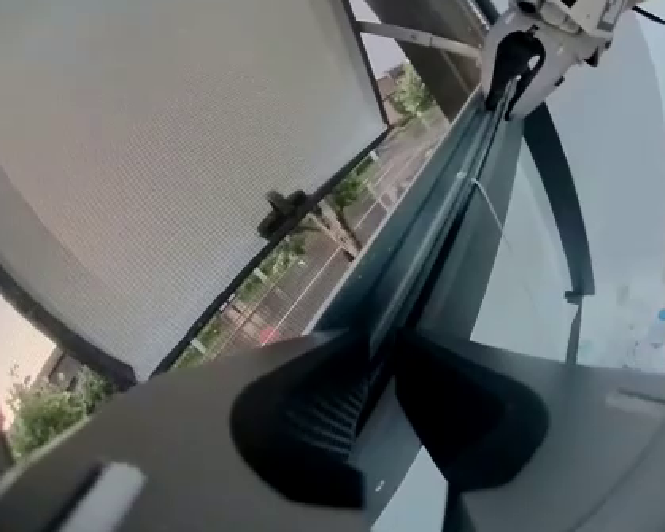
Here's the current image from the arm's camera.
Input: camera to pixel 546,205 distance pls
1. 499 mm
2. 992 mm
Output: 1.
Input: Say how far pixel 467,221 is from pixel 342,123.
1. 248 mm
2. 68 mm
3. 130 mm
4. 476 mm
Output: 4.
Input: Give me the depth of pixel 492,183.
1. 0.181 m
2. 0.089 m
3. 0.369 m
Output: 1.
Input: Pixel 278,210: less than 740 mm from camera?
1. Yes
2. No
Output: 1.
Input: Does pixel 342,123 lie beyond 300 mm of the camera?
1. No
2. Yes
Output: 2.
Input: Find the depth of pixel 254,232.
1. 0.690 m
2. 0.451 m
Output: 2.
